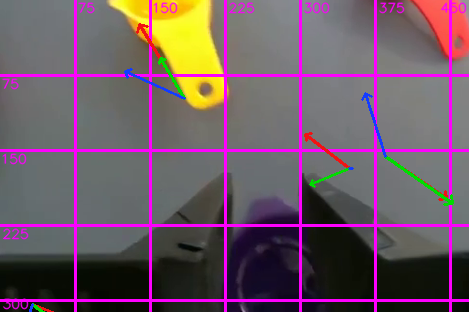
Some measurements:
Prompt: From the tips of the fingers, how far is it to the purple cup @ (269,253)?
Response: 9.7 cm

